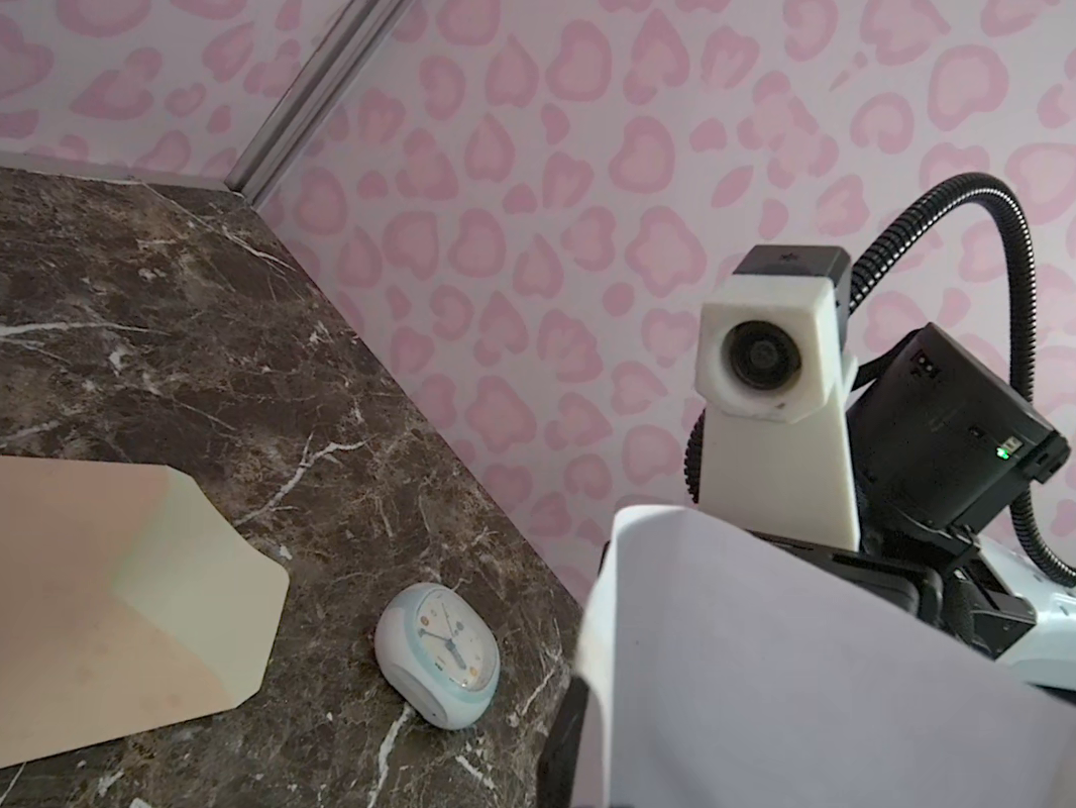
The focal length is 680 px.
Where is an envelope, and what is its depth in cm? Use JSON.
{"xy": [75, 608], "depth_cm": 35.2}
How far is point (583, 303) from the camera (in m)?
0.770
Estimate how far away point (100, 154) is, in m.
0.607
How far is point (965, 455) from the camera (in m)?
0.242
